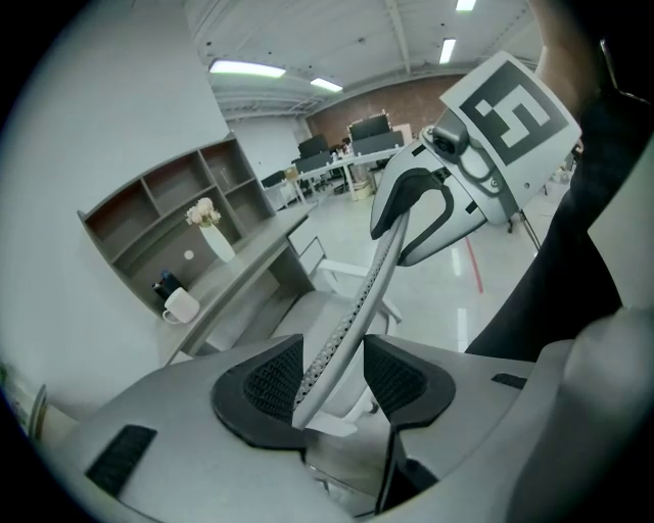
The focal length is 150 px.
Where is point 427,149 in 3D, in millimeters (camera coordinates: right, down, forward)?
(88, -101, 107)

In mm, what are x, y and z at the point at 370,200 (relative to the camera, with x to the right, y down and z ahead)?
(714, -1061, 2563)

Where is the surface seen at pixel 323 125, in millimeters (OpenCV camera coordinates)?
(-208, -4505, 4137)

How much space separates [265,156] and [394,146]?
10.818ft

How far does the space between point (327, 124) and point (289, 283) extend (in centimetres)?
554.5

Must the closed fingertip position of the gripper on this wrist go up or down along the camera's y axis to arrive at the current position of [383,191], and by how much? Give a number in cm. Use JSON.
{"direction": "up", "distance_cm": 12.8}

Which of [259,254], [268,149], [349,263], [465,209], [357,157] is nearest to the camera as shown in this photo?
[465,209]

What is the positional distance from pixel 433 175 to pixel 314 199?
12.770 feet

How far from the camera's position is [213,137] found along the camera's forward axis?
2.139ft

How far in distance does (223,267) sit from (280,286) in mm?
507

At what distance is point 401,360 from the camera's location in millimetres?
68

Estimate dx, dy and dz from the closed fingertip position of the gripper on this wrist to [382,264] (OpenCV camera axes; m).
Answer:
(0.038, -0.051, 0.021)

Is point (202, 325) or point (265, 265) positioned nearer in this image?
point (202, 325)

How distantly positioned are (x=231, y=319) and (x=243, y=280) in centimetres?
48.6

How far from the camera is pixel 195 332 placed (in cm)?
38.2

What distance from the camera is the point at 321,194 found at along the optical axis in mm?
3856

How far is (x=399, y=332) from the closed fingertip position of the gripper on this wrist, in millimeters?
892

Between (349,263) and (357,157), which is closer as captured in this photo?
(349,263)

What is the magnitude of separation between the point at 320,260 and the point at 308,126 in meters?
5.777

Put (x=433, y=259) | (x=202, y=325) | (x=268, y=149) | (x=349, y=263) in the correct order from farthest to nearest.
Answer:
(x=268, y=149) → (x=349, y=263) → (x=433, y=259) → (x=202, y=325)

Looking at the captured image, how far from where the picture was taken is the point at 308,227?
0.841 metres

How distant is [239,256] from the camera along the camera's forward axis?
0.636m

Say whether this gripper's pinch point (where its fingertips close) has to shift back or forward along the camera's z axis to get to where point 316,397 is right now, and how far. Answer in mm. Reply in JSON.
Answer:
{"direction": "back", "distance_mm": 34}

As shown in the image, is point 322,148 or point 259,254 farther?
point 322,148

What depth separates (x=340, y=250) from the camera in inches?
67.38

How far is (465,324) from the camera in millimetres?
684

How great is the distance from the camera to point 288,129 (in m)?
3.913
